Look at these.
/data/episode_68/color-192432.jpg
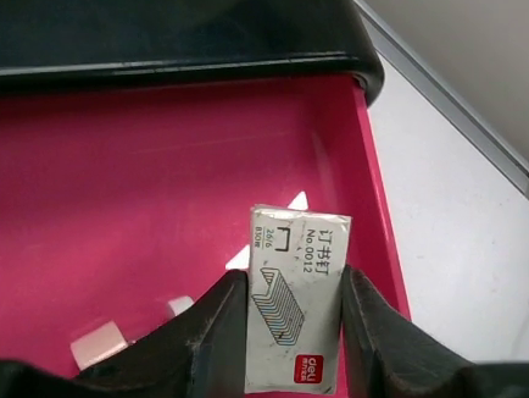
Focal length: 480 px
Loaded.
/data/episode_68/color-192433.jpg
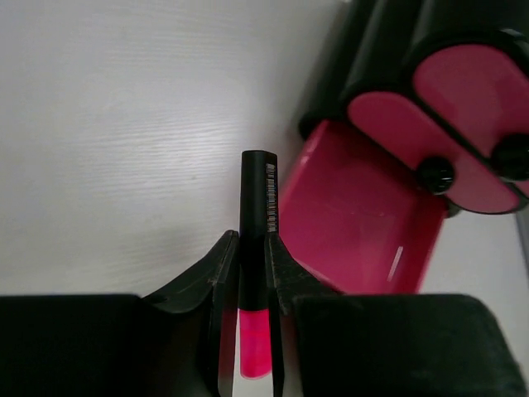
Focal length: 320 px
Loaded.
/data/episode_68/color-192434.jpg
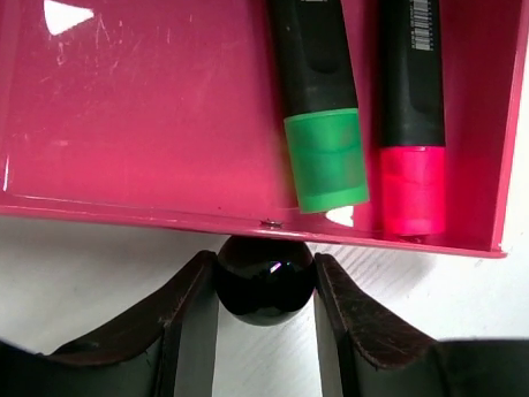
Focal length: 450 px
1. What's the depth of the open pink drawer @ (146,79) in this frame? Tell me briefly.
About 14.5 cm from the camera.
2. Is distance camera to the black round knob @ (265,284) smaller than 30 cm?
Yep.
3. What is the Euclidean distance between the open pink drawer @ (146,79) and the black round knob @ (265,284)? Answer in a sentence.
My estimate is 7.4 cm.
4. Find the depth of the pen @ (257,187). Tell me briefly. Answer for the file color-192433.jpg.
Roughly 14.2 cm.
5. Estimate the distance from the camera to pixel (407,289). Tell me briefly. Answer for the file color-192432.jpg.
Approximately 36.1 cm.
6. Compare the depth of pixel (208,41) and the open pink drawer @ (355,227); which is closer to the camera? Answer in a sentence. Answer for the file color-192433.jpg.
Pixel (208,41) is nearer.
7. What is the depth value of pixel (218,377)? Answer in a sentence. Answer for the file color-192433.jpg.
The depth is 7.8 cm.
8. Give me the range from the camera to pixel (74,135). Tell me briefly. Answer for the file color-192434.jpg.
Approximately 13.5 cm.
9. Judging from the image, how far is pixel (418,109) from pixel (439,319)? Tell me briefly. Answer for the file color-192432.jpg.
approx 19.8 cm
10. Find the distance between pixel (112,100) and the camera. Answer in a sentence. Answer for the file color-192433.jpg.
Its depth is about 23.7 cm.
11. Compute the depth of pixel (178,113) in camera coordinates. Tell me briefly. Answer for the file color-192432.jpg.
Approximately 19.8 cm.
